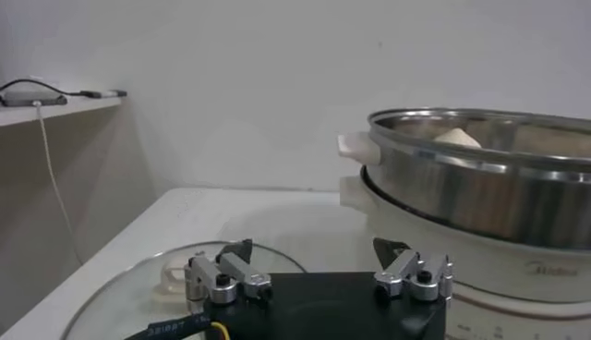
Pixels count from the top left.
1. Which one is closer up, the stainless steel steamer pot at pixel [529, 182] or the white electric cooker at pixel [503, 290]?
The stainless steel steamer pot.
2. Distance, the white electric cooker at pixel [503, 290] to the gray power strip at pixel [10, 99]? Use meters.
0.708 m.
